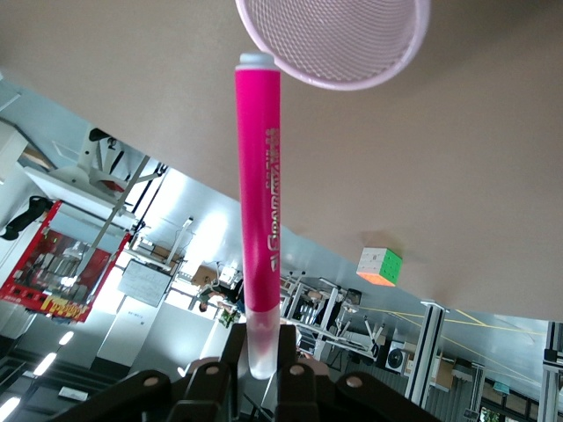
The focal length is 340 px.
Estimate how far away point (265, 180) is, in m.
0.115
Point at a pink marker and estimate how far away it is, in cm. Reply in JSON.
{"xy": [257, 74], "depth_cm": 10.1}
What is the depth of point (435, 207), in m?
0.464
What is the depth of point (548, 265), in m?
0.498
